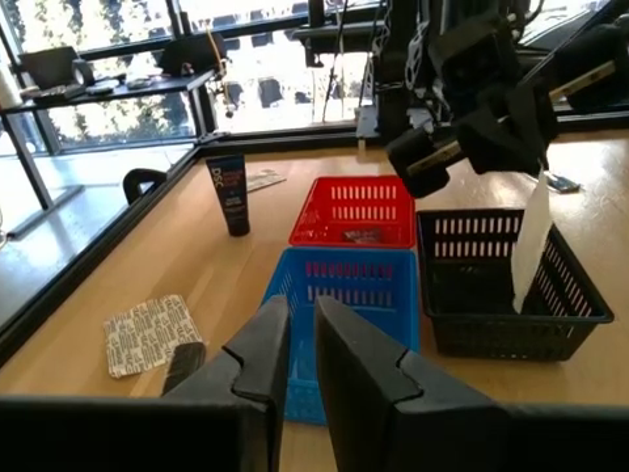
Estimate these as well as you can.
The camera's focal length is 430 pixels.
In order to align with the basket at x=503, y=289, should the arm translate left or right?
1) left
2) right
2
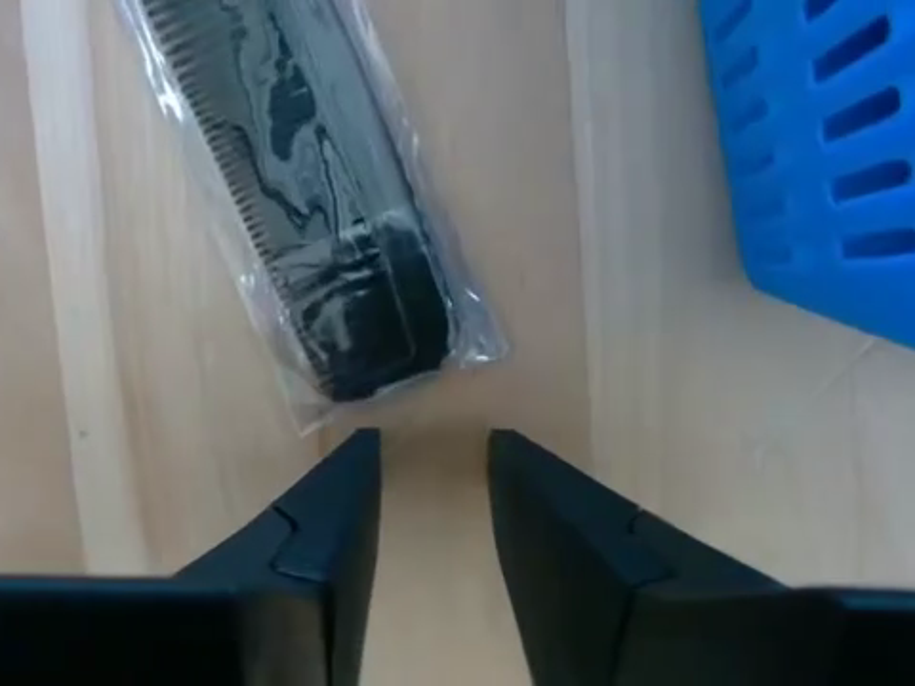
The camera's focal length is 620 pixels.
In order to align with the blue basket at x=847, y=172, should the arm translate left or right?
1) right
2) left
1
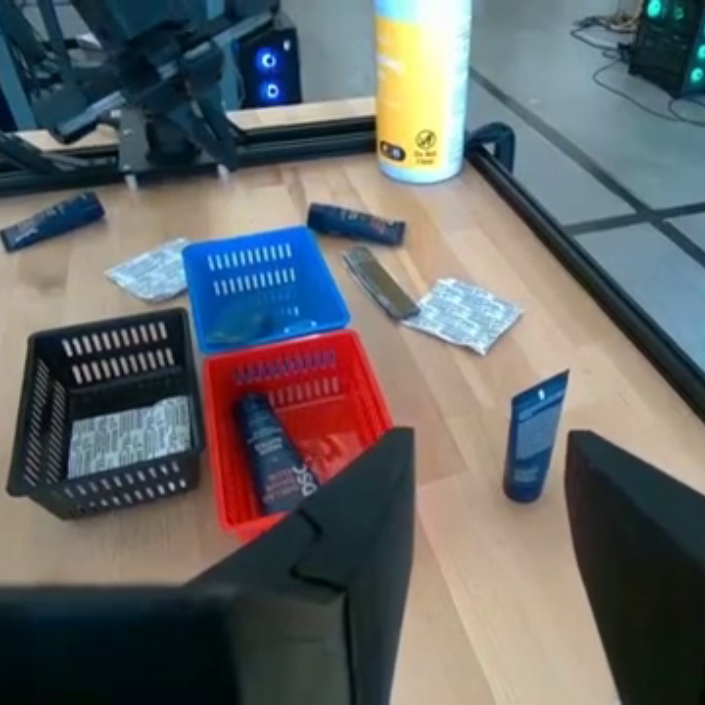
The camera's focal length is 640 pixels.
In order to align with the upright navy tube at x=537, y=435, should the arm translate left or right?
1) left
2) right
2
